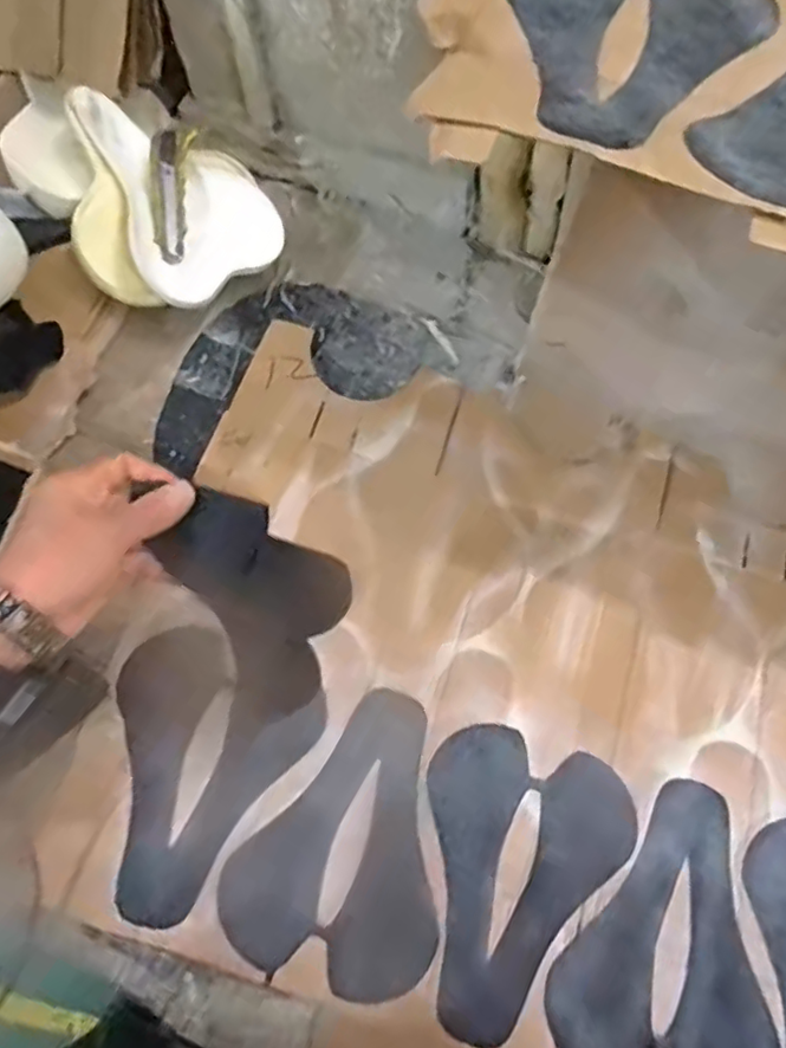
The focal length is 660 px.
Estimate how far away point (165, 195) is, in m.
0.690
